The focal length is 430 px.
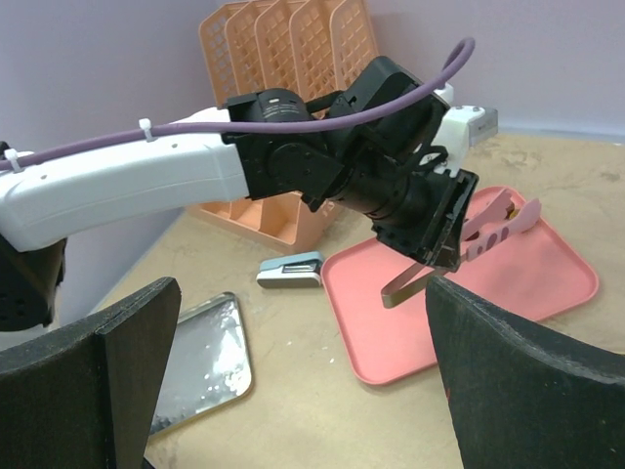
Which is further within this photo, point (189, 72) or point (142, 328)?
point (189, 72)

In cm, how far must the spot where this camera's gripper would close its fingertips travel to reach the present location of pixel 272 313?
49.7

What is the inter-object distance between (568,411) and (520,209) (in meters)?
0.557

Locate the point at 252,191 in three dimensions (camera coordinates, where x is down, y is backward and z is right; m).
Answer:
(-0.032, -0.321, -0.046)

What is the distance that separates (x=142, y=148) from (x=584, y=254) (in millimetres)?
512

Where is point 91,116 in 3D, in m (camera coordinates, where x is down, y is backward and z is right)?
(-0.212, -0.756, -0.398)

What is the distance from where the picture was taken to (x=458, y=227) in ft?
1.408

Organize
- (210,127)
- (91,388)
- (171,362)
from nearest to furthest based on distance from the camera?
1. (91,388)
2. (210,127)
3. (171,362)

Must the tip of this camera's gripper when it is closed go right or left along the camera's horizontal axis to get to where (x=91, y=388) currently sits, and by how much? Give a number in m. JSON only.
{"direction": "left", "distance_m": 0.043}

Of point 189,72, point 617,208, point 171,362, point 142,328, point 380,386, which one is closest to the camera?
point 142,328

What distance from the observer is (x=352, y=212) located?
71.3 centimetres

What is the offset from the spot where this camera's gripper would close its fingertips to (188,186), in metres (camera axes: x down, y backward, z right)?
(-0.053, -0.160, -0.087)

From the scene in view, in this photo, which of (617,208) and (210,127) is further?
(617,208)

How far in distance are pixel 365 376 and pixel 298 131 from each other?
1.115 ft

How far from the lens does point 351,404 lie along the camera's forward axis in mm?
502

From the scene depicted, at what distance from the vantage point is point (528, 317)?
1.622ft

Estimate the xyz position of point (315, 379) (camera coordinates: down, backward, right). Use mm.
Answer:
(185, -538, 4)

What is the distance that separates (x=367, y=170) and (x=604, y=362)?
0.280m

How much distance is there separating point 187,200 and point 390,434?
0.339 metres

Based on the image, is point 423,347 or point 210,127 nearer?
point 210,127

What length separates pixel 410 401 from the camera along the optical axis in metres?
0.481

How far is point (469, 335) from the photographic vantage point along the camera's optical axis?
11.0 cm

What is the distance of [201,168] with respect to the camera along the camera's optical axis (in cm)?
30.2

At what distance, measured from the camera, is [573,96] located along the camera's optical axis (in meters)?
0.635

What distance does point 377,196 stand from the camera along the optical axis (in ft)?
1.187

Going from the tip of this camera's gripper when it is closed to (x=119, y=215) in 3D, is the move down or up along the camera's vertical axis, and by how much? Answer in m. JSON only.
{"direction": "up", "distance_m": 0.032}

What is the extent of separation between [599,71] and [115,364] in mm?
711
